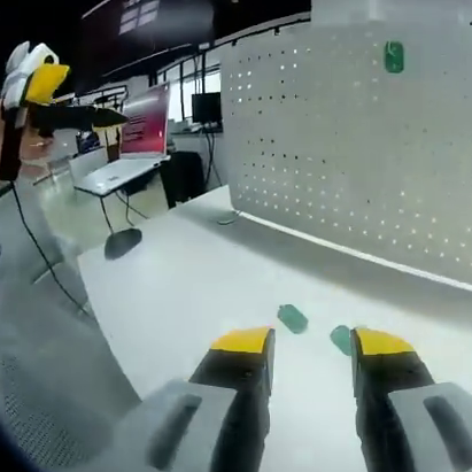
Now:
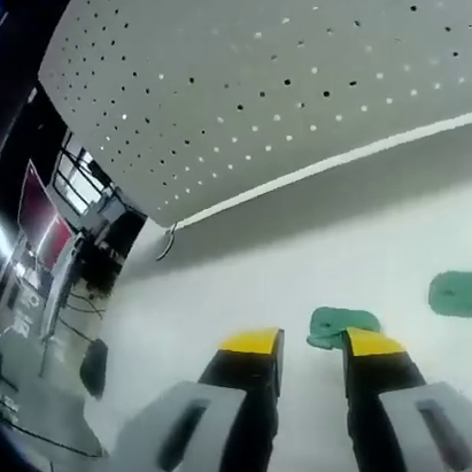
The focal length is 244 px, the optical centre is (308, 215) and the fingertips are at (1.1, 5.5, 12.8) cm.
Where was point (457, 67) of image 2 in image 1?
[458, 251]
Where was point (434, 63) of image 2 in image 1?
[445, 241]
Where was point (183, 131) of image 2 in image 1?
[286, 164]
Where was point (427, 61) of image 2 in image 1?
[441, 237]
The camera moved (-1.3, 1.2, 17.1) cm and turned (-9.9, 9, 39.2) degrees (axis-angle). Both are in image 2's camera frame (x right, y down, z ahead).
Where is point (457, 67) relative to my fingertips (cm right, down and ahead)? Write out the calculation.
In image 1: (458, 251)
Lens distortion: too large to triangulate
Depth by eye: about 16.1 cm
Right of the camera: about 13.7 cm
Down from the camera: about -13.6 cm
From the fingertips = (right, down, depth) - fingertips = (13.7, -13.6, 16.1) - (1.1, 5.5, 12.8) = (12.6, -19.1, 3.3) cm
Between the fingers? no
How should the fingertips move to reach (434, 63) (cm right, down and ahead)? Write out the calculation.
In image 1: (445, 241)
Lens distortion: too large to triangulate
Depth by eye: about 16.4 cm
Right of the camera: about 11.2 cm
Down from the camera: about -13.5 cm
From the fingertips = (right, down, depth) - fingertips = (11.2, -13.5, 16.4) - (1.1, 5.5, 12.8) = (10.1, -19.0, 3.6) cm
Between the fingers? no
